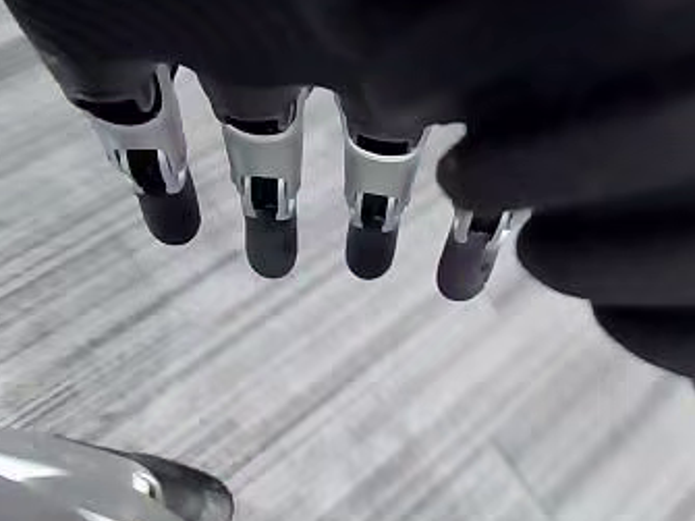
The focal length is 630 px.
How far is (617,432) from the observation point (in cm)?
60.6

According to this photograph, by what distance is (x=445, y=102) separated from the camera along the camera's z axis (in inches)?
2.81

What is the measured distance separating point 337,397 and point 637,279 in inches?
21.01

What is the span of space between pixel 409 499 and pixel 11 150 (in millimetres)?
491

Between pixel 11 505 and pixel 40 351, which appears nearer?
pixel 11 505

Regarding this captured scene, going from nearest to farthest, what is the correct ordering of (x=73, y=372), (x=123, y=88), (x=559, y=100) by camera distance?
(x=559, y=100)
(x=123, y=88)
(x=73, y=372)

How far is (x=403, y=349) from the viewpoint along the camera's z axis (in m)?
0.617

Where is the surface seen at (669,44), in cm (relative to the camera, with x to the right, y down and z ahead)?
(2.7, -1.8, 5.3)

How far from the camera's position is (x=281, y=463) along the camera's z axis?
0.554m

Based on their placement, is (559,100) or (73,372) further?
(73,372)

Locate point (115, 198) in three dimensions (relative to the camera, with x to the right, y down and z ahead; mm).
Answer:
(-216, -54, 639)

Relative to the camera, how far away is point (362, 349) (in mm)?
611

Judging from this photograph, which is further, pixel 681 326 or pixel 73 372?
pixel 73 372

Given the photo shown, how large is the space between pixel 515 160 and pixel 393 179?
0.111 meters

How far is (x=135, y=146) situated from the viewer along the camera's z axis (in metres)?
0.151

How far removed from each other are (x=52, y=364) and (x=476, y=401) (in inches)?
15.11

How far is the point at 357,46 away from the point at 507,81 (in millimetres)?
18

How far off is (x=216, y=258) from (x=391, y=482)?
272mm

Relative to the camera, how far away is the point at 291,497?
1.782 ft

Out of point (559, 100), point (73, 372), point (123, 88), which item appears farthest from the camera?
point (73, 372)

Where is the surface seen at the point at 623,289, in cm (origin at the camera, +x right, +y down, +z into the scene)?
(3.4, 0.3, 7.5)

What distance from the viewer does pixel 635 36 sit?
0.054m

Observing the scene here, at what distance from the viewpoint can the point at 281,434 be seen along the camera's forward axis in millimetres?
564
